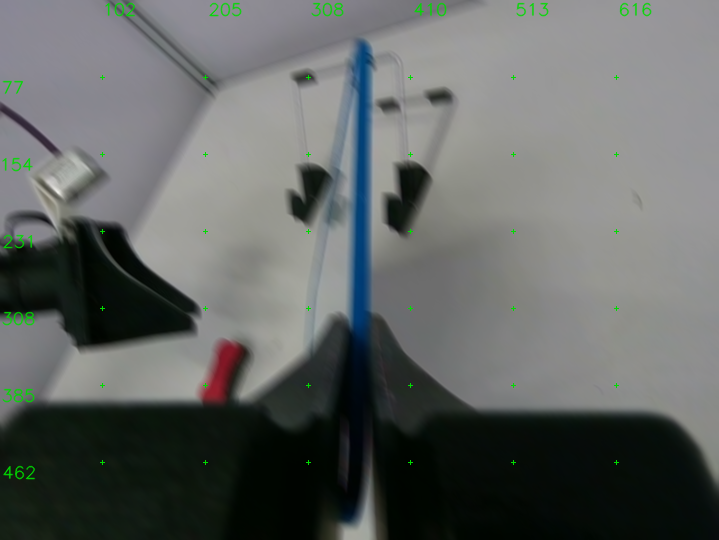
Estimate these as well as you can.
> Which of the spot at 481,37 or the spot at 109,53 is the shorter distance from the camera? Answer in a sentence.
The spot at 481,37 is in front.
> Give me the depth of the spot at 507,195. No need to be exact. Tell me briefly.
Looks like 39 centimetres.
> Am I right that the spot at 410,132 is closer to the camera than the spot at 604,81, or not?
no
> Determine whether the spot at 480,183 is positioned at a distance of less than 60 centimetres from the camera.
yes
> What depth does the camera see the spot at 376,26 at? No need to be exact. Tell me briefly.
Depth: 67 centimetres.
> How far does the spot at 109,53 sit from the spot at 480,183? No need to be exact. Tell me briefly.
Around 79 centimetres, point to point.
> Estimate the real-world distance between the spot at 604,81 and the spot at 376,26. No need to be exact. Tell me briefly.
40 centimetres or so.
